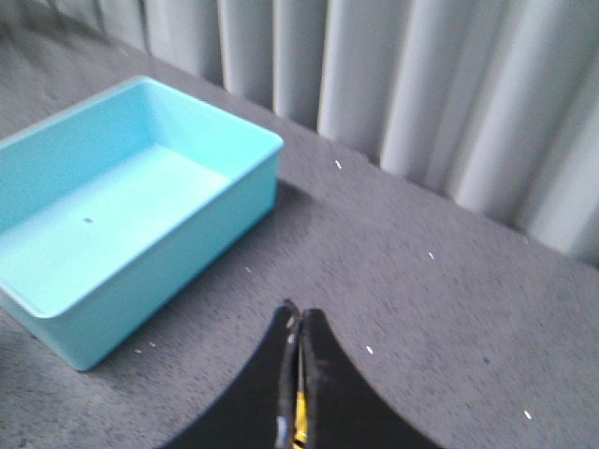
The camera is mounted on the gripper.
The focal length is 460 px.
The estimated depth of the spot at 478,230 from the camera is 60 centimetres.
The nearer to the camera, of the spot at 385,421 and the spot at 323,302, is the spot at 385,421.
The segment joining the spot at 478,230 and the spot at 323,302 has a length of 24 centimetres.
